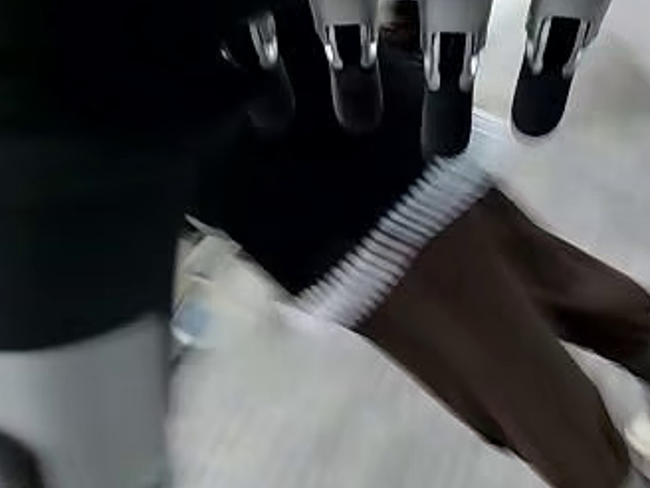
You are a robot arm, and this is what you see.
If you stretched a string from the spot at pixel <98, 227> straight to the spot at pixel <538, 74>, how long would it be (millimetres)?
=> 114 mm.
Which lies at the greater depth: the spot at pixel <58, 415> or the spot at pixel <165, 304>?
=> The spot at pixel <58, 415>.
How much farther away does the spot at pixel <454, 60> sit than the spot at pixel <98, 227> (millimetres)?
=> 79 mm.
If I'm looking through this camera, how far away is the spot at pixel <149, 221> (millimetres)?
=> 84 mm.
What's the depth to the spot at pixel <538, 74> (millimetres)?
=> 152 mm.
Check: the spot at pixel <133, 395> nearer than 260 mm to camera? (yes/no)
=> Yes.
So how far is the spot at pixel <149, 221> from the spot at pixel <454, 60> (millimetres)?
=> 103 mm.
